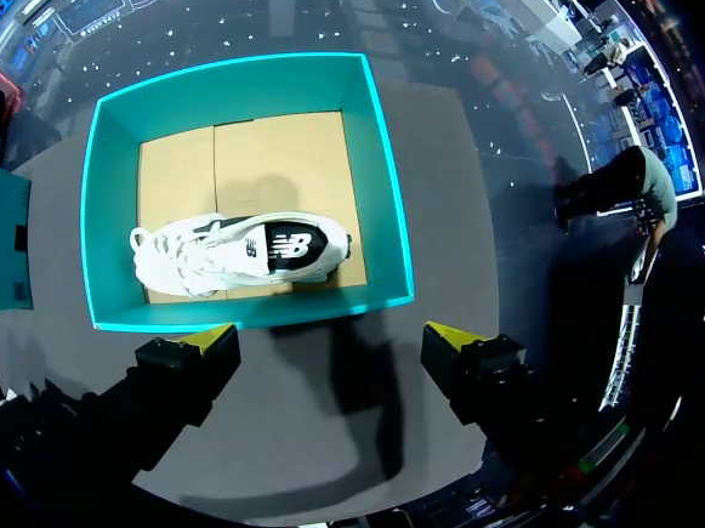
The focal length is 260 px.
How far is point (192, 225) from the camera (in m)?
0.290
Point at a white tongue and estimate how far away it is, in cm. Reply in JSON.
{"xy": [245, 254], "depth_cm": 26.2}
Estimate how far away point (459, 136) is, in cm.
44.9
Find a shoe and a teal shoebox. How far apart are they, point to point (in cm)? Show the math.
Shoe: at (205, 254), depth ≈ 26.5 cm
Teal shoebox: at (234, 90), depth ≈ 29.1 cm
Difference in the image plane ≈ 21.7 cm
Depth difference = 29.1 − 26.5 = 2.6 cm
Distance = √(difference in the image plane² + depth difference²) = √(21.7² + 2.6²) = 21.9 cm
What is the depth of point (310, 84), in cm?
31.2
